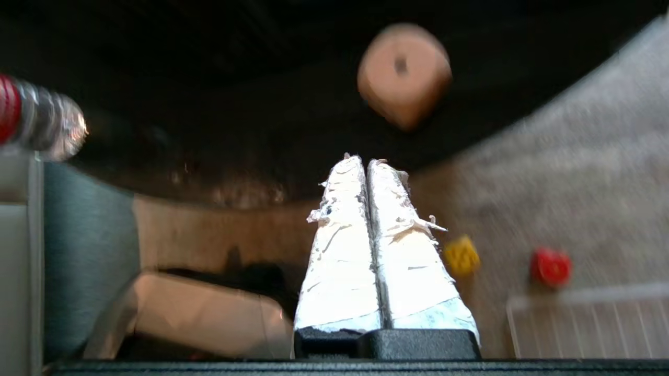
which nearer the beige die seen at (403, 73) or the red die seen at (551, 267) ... the beige die
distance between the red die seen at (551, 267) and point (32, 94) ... 767 mm
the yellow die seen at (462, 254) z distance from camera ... 642 mm
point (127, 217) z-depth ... 899 mm
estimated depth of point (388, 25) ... 296 mm
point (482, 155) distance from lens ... 682 mm
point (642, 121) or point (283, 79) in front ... point (283, 79)
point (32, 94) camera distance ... 313 mm
